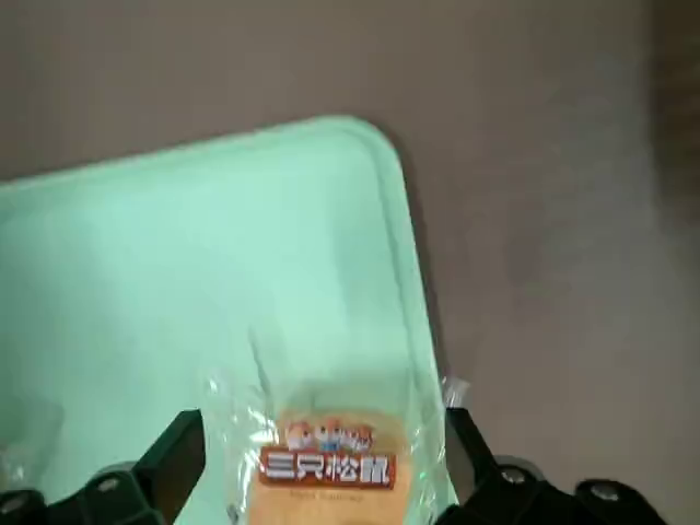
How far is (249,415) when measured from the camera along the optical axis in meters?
0.25

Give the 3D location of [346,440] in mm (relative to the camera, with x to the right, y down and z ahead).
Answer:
(-2, 85, 203)

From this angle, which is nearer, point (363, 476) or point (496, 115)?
point (363, 476)

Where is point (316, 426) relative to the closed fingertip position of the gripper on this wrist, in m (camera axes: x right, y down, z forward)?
(-0.009, 0.026, 0.056)

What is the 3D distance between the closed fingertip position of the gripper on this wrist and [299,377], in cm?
9.2

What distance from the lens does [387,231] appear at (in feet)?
0.76

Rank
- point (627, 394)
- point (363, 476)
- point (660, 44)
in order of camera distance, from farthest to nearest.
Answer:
point (627, 394)
point (660, 44)
point (363, 476)

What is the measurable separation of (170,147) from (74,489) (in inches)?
8.39

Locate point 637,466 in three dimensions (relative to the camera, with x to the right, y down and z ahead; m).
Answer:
(0.169, 0.120, 0.249)

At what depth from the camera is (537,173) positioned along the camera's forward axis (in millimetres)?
231

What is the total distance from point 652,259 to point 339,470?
204 mm

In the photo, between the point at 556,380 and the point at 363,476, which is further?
the point at 556,380

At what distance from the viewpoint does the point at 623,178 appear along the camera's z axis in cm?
23.1

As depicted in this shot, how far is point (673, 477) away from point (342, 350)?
210 millimetres

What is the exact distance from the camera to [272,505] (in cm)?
20.3

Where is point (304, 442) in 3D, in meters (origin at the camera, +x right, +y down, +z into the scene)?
(-0.023, 0.086, 0.204)

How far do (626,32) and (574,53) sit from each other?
0.092ft

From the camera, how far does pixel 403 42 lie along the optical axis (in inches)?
8.84

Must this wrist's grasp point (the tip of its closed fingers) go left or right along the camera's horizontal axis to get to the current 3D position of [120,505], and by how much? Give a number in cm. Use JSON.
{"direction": "left", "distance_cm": 4.1}

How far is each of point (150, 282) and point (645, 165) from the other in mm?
282

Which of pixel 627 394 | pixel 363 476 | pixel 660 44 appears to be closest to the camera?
pixel 363 476

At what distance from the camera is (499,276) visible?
0.24 meters

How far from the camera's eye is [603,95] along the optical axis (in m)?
0.23

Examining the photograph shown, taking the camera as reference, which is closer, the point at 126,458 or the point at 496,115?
the point at 496,115

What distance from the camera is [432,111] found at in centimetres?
22.9

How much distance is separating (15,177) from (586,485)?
0.972 feet

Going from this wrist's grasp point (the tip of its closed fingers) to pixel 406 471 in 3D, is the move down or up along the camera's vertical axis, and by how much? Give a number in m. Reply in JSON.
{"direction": "down", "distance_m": 0.045}
